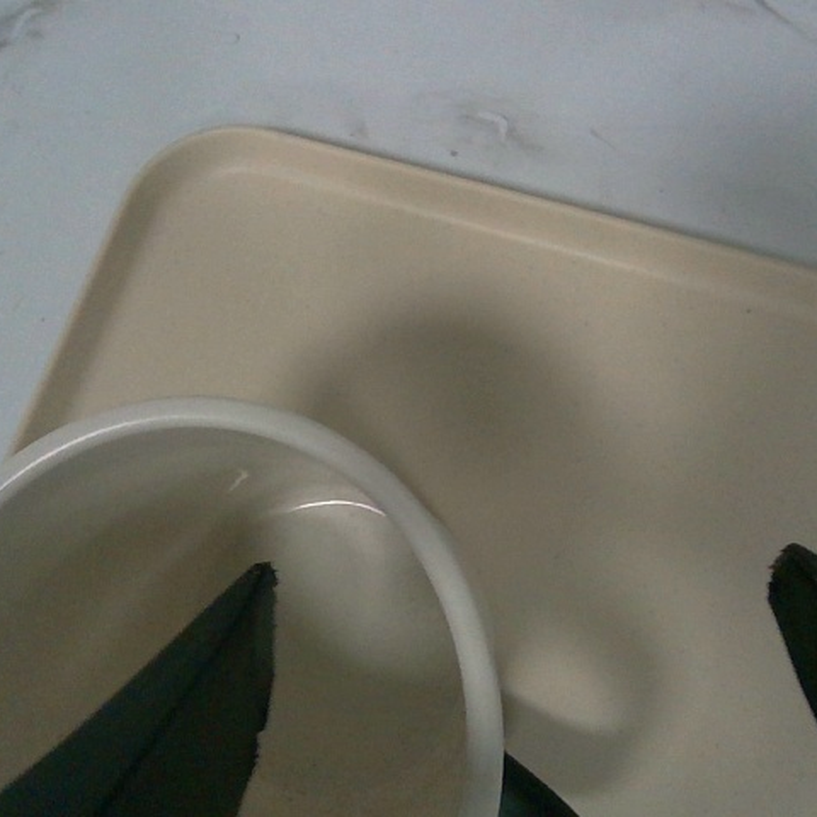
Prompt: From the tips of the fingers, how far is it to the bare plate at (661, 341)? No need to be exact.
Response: approx. 11 centimeters

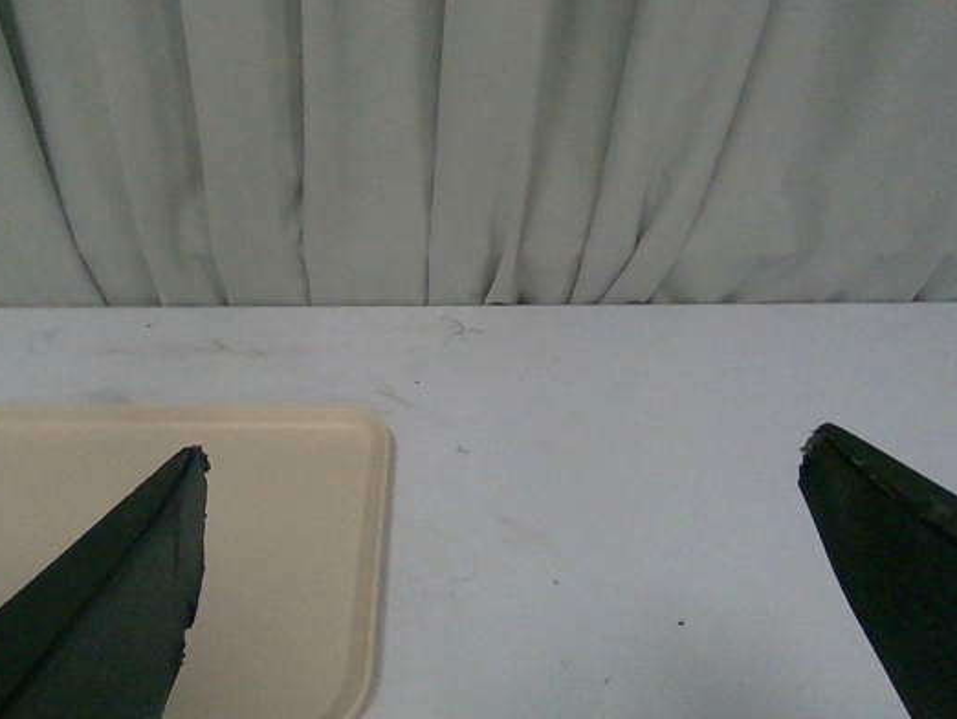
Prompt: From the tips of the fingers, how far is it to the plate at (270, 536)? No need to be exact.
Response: approx. 35 centimeters

